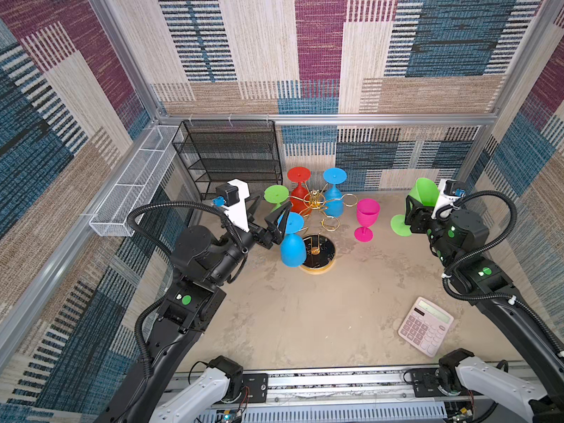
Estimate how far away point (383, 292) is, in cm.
93.2
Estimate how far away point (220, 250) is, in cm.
44.5
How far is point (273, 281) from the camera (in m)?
0.964
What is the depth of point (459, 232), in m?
0.499
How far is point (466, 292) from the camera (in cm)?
50.4
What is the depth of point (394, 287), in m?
0.943
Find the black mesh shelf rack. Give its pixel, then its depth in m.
(212, 153), 1.090 m
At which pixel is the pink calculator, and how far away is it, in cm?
(424, 318), 85.3 cm
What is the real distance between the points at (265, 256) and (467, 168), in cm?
92.4
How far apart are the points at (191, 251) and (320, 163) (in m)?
0.823
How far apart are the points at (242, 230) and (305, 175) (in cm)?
41.3
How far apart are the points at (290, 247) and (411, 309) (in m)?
0.444
